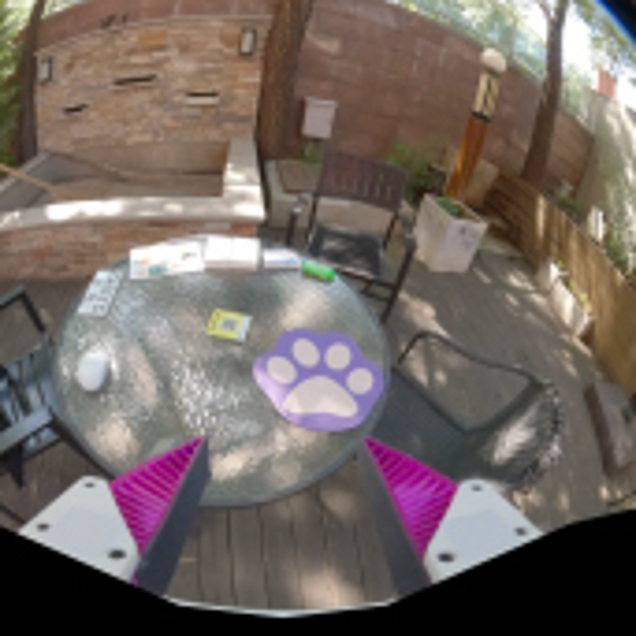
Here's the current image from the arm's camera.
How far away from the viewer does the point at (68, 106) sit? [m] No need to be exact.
2.1 m

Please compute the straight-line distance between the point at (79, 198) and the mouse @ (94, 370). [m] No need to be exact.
2.9 m

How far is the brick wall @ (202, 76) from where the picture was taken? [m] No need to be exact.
2.4 m

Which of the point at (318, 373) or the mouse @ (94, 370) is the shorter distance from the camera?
the mouse @ (94, 370)

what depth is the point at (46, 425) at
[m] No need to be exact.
0.5 m

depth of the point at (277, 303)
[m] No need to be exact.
0.8 m

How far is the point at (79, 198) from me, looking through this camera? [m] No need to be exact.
2.3 m

